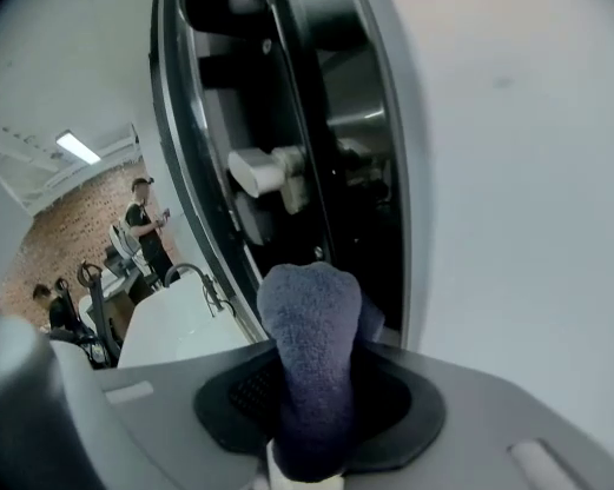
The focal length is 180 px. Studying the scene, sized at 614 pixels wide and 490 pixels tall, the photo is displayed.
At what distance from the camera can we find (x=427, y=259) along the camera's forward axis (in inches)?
3.11

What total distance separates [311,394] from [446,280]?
9.0 cm

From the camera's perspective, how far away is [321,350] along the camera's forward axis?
80 mm

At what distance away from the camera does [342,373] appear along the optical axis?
3.05 inches

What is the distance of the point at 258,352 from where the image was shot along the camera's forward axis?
78 millimetres

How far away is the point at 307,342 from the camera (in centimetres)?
8.1

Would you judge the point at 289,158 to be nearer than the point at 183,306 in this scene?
Yes

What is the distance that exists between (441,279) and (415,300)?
2.3 centimetres

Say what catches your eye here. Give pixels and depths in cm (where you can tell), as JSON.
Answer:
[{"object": "white latch", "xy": [262, 174]}, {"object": "blue-grey cloth", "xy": [314, 339], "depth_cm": 8.1}]

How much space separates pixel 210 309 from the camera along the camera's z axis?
130.6 cm

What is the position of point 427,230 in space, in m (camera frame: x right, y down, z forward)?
(0.056, -0.007, 0.073)

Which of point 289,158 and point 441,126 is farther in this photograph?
point 289,158

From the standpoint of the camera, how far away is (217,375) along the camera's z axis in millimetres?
57

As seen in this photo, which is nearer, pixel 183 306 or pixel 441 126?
pixel 441 126

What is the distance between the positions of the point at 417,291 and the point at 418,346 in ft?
0.21

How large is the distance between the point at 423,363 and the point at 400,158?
0.09 metres

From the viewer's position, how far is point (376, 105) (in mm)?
57

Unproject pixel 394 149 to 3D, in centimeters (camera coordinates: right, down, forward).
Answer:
(3.4, -3.9, 6.2)
